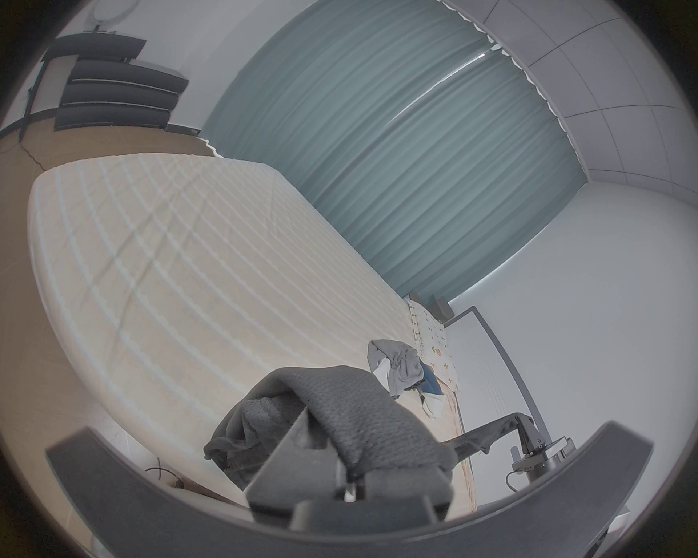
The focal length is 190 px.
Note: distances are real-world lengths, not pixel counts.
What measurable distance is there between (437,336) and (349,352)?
0.942 metres

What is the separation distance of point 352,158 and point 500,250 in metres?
1.632

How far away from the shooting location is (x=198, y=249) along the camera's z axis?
1.375 ft

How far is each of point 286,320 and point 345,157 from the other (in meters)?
1.485

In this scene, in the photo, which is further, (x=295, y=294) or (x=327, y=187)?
(x=327, y=187)

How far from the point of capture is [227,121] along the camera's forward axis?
1391 mm

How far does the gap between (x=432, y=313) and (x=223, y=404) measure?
74.10 inches

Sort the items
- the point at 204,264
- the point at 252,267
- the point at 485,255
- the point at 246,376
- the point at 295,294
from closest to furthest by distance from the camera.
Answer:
the point at 246,376
the point at 204,264
the point at 252,267
the point at 295,294
the point at 485,255

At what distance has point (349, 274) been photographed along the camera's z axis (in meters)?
1.065

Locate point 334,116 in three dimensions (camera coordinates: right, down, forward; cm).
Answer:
(-11.5, -138.7, 130.2)

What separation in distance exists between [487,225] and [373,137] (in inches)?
50.59

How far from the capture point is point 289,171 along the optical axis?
1559 mm

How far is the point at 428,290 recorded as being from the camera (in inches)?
72.36

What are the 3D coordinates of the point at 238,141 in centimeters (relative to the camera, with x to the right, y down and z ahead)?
(-111.3, -138.5, 148.3)

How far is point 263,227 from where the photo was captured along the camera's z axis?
27.98 inches

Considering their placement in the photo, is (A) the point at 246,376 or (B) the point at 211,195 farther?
(B) the point at 211,195

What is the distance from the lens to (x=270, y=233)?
2.362 feet

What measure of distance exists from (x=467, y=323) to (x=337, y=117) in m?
2.070

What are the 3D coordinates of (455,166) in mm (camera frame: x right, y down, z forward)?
(904, -940, 1315)

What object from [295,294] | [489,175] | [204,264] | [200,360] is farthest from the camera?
[489,175]

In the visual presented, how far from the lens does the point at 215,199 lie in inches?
22.65

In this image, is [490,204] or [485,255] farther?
[485,255]

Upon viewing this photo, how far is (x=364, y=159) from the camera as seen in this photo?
4.687 ft
